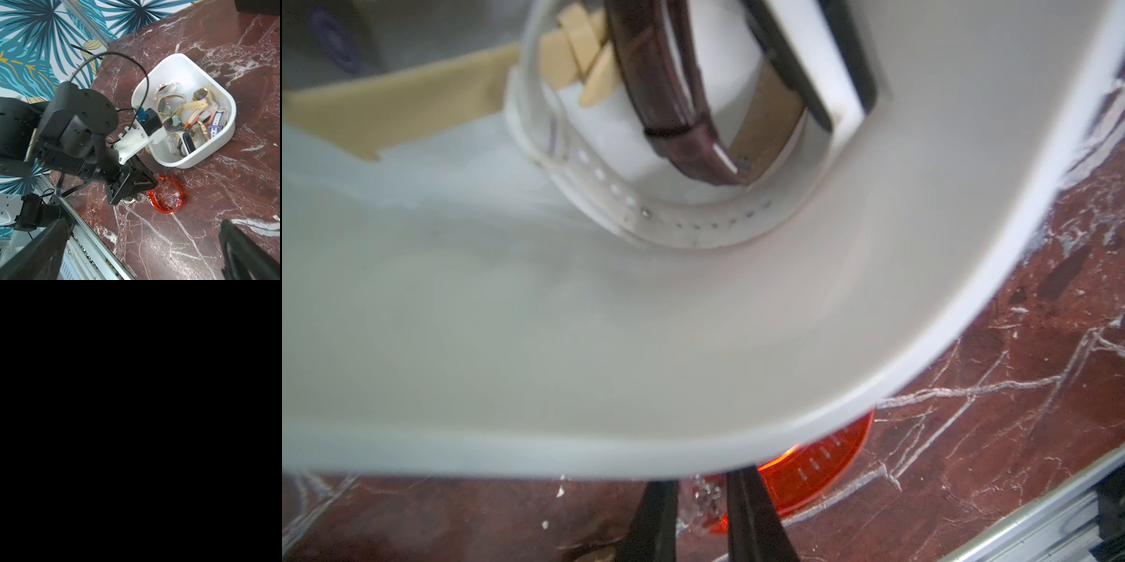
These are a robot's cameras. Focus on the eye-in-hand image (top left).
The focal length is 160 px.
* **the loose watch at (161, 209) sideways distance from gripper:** 4.3 cm to the right.
